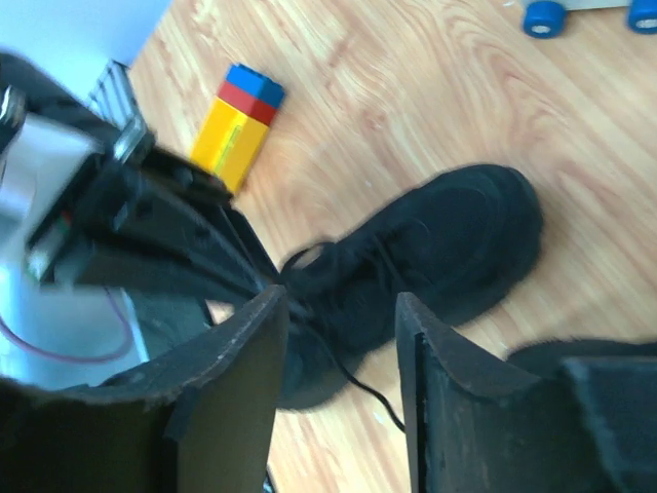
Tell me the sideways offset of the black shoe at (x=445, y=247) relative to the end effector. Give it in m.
Roughly 0.058 metres to the right for the black shoe at (x=445, y=247).
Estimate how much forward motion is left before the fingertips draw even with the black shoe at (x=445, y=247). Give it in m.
About 0.086 metres.
